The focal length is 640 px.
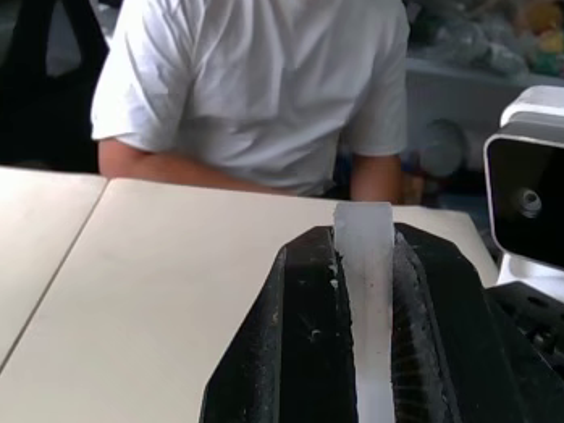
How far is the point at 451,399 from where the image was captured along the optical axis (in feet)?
0.20

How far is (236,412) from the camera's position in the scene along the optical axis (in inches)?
2.56

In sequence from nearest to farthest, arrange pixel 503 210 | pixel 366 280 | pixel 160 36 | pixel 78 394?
pixel 366 280 < pixel 503 210 < pixel 78 394 < pixel 160 36

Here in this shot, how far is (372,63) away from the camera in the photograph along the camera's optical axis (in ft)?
3.27

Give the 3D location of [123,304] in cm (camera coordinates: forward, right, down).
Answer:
(48.9, -12.1, 7.1)

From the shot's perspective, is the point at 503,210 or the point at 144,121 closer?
the point at 503,210

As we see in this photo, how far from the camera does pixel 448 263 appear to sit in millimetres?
82

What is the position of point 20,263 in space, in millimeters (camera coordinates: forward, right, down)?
(517, -212, 43)

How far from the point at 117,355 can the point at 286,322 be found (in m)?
0.39

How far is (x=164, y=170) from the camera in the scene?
36.38 inches

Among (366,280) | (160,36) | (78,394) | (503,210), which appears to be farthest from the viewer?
(160,36)

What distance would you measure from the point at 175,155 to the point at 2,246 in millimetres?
426

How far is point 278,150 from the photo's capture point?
100.2 centimetres

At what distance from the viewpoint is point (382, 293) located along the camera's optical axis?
0.09m

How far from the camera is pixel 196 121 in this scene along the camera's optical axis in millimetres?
956

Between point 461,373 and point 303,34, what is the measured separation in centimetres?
91.8

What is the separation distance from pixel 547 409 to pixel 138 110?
0.87m

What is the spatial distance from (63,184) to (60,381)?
11.11 inches

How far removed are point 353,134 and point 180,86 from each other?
0.32 metres

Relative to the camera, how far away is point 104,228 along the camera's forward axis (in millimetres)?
582

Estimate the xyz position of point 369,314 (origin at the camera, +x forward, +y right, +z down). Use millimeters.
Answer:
(94, 13, 15)

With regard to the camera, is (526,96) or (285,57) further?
(285,57)

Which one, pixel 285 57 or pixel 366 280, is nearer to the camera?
pixel 366 280
